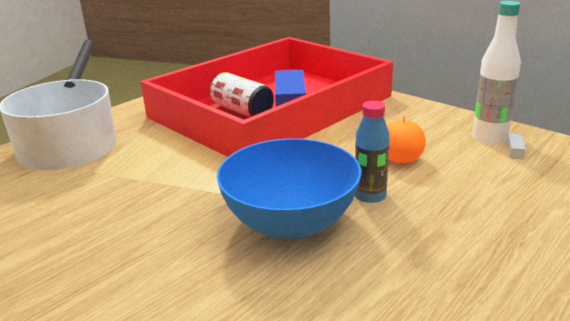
Which is at a greater distance from the camera, the block at column 515, row 146 or the spot at pixel column 220, row 90? Tell me briefly.
I think the spot at pixel column 220, row 90.
At what distance from the camera does the bottle at column 372, row 153 appear? No need to be exact. Tell me briefly.
Estimated at 71cm.
From where the camera stands, is the bowl at column 289, row 185 or the spot at pixel column 258, row 78 closer? Tell me briefly.
The bowl at column 289, row 185, by the look of it.
From where this photo was taken, how far away is the spot at pixel column 237, row 65? No need to be exact. Tell me briefly.
Somewhere near 116cm.
does the camera sit more than 90cm from the spot at pixel column 368, row 149
(yes/no)
No
